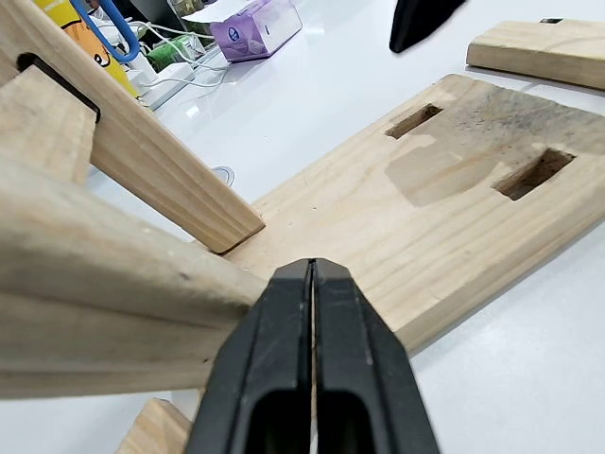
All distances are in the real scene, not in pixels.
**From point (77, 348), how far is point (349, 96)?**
~297 millimeters

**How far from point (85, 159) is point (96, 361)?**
They're about 64 millimeters apart.

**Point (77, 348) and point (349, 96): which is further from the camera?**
Point (349, 96), it's more distant.

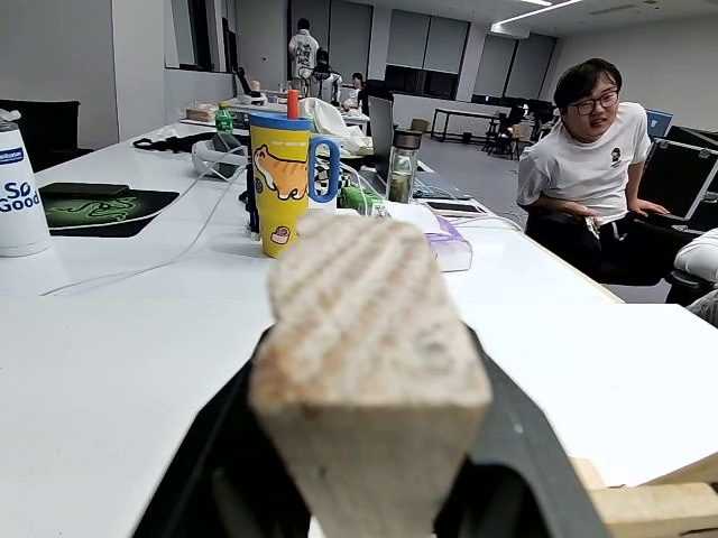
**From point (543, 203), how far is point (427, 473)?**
~1586 millimeters

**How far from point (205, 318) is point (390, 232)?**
They're about 368 millimeters apart.

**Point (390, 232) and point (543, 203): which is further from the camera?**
Point (543, 203), it's more distant.

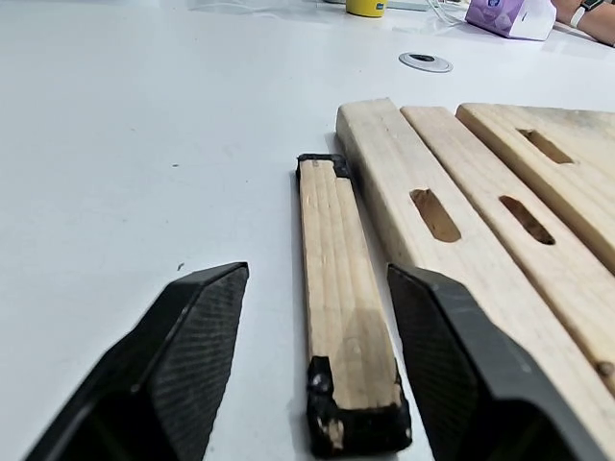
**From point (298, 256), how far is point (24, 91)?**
~224 millimeters

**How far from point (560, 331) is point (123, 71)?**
They're about 304 millimeters apart.

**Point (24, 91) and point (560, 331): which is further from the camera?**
Point (24, 91), it's more distant.

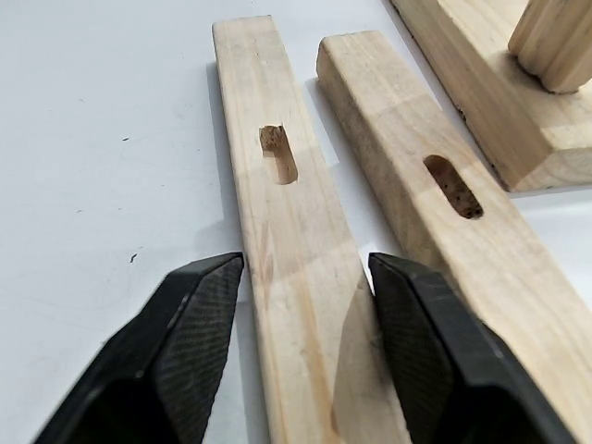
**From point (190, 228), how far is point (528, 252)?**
~124 millimeters

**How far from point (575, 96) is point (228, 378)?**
They're about 177 millimeters apart.

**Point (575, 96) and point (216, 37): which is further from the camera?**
Point (216, 37), it's more distant.

